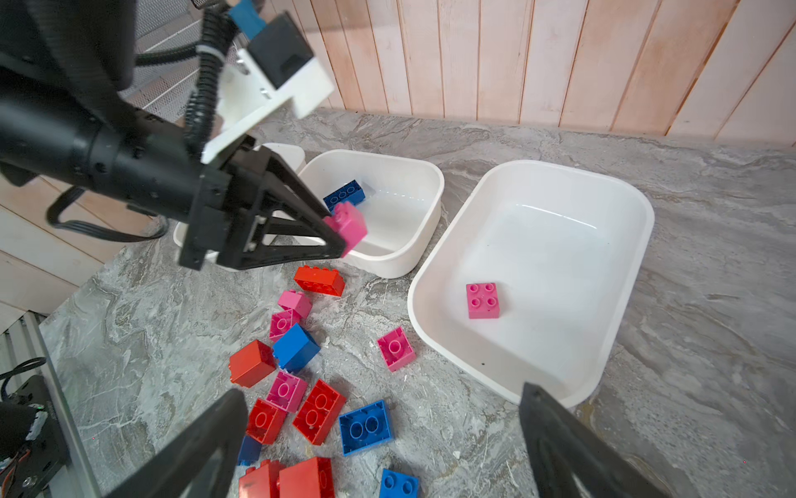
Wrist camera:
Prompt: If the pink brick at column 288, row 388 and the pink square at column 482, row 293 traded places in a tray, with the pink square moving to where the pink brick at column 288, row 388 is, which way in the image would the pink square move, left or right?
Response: Left

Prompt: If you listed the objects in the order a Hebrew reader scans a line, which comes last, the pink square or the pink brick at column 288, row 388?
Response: The pink brick

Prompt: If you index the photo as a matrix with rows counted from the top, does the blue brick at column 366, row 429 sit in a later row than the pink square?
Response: Yes

